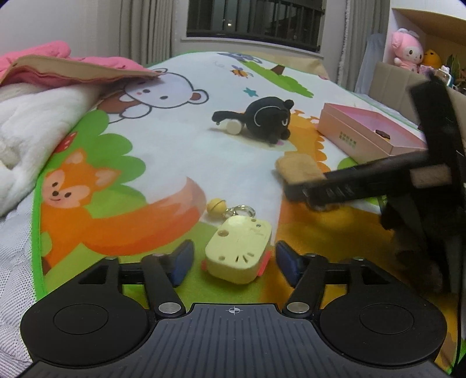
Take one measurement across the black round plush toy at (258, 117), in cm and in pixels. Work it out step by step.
Real size ≈ 12.0 cm
Opposite edges: (218, 111), (289, 123)
Size in pixels = √((289 - 218)² + (123 - 111)²) = 72 px
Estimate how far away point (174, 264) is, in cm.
9.7
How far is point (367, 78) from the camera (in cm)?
176.3
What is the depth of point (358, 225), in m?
0.209
